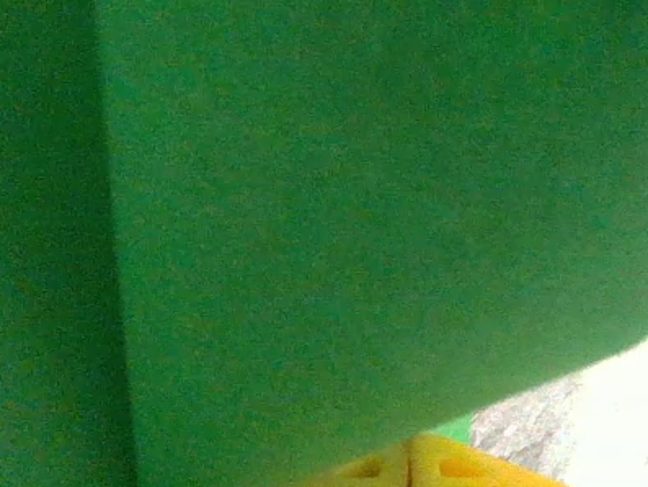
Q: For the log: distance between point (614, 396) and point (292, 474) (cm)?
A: roughly 26.3 centimeters
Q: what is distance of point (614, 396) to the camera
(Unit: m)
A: roughly 0.288 meters
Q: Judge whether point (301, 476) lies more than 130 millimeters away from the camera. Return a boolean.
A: false
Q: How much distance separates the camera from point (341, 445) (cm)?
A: roughly 7.3 centimeters
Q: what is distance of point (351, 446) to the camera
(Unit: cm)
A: roughly 7.3 centimeters
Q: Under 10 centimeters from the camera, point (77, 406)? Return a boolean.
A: true
